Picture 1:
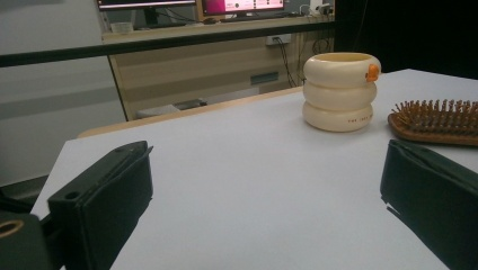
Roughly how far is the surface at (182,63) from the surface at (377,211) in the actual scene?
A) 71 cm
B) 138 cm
B
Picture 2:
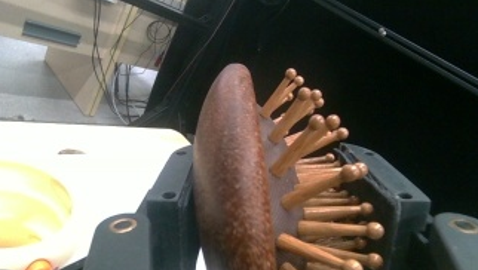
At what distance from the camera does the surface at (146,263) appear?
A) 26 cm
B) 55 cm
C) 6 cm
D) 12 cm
C
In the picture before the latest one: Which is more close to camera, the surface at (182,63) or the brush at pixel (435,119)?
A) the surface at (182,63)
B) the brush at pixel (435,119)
B
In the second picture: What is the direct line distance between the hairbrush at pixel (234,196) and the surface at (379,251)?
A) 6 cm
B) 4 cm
B
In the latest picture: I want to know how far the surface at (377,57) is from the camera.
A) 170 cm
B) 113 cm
B
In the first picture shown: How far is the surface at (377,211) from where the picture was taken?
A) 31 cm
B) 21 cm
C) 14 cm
B
